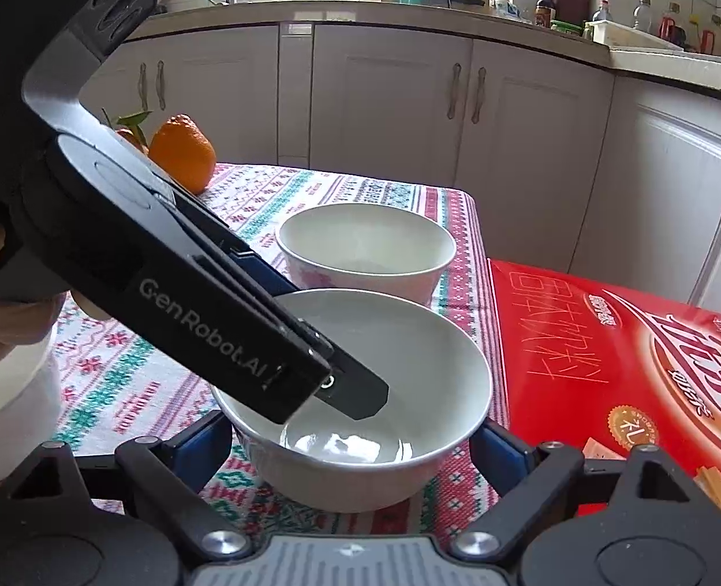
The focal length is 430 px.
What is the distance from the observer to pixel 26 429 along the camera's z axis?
0.138 metres

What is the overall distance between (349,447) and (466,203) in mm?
394

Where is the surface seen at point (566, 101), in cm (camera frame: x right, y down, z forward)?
(50.8, -47.9, 90.2)

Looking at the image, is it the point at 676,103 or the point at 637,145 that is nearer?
the point at 676,103

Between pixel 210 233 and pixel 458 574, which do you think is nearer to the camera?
pixel 458 574

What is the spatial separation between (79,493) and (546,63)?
1.115 meters

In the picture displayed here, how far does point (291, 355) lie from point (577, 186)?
44.48 inches

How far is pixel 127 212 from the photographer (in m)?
0.071

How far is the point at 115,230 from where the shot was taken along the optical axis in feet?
0.229

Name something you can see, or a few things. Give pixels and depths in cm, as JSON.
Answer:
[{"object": "beige worktop", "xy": [423, 18], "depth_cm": 83.4}]

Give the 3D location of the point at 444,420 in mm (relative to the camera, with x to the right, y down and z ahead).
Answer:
(32, 48, 157)

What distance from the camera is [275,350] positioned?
9.1 centimetres

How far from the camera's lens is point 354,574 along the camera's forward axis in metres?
0.048

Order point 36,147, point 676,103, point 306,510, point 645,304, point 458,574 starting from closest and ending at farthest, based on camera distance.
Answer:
point 458,574, point 36,147, point 306,510, point 645,304, point 676,103

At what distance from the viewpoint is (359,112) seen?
3.287 ft

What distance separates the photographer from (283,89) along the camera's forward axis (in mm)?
988

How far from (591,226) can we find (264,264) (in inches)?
41.59

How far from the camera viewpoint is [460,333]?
0.555 ft
